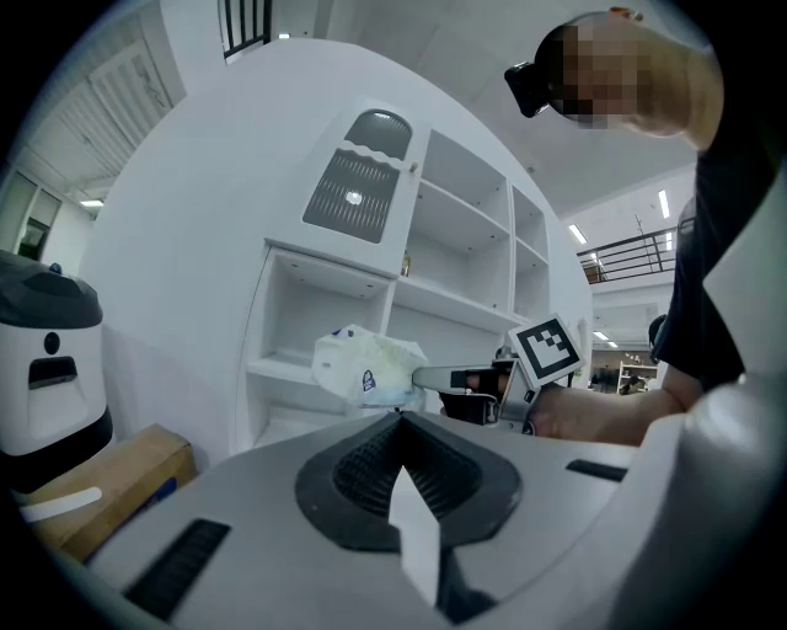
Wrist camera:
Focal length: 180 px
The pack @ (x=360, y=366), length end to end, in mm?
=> about 128 mm
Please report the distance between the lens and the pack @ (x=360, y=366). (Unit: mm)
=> about 203 mm
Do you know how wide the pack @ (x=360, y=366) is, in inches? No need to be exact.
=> about 3 in
